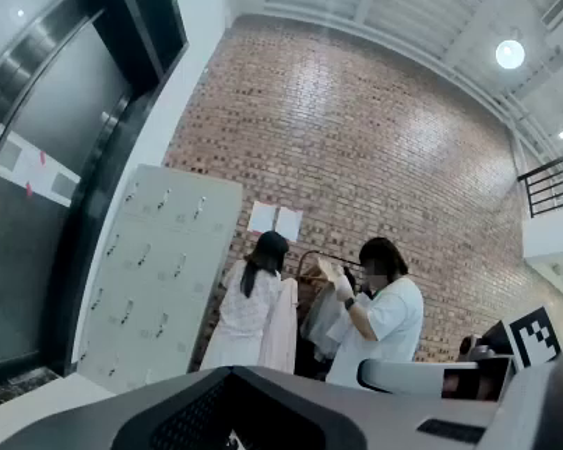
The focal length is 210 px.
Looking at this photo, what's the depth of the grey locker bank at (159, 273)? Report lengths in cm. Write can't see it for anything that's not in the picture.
130 centimetres.
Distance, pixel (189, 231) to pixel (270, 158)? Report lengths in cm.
120 centimetres.
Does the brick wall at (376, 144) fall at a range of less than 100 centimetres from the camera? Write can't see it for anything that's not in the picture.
No.
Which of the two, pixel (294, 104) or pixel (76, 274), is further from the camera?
Pixel (294, 104).
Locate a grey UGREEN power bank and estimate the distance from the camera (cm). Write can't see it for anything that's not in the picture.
can't see it
